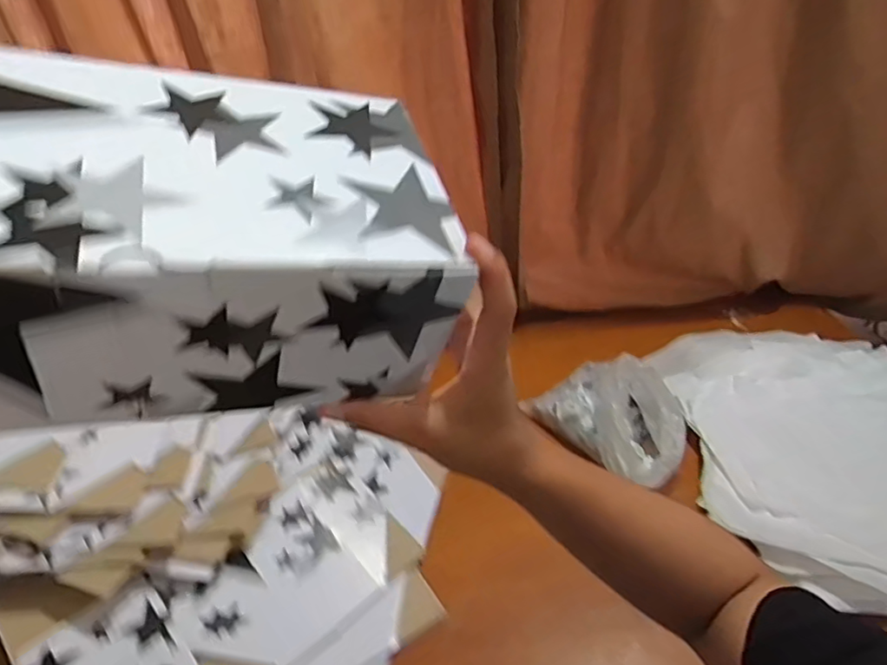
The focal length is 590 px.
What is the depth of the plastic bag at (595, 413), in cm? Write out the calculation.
Edge pixels: (534, 398), (666, 484)
Actual span: about 23.5 cm
Span in the image = sqrt((666 - 534)^2 + (484 - 398)^2) = 158 px
Depth = focal length * actual span / span in the image = 590 * 23.5 / 158 = 87.8 cm
